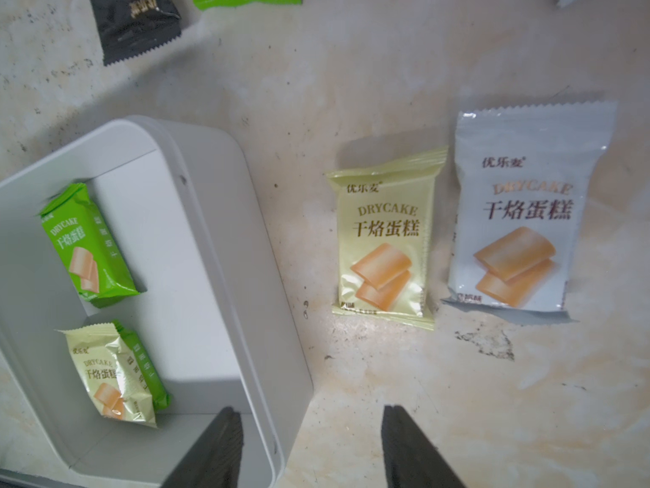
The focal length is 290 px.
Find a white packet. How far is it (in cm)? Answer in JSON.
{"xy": [526, 151], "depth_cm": 11.5}
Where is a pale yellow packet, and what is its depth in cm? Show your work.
Position in the image: (106, 363)
Endpoints: (90, 325), (131, 421)
Size in pixels = √((131 − 90)² + (421 − 325)²) = 104 px
Actual size ≈ 7.2 cm
Distance from the camera = focal length × actual size / size in pixels = 290 × 7.2 / 104 = 20.1 cm
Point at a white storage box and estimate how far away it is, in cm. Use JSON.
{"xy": [196, 303], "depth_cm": 19.9}
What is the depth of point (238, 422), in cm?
9.2
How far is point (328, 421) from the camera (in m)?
0.197
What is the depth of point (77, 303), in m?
0.219
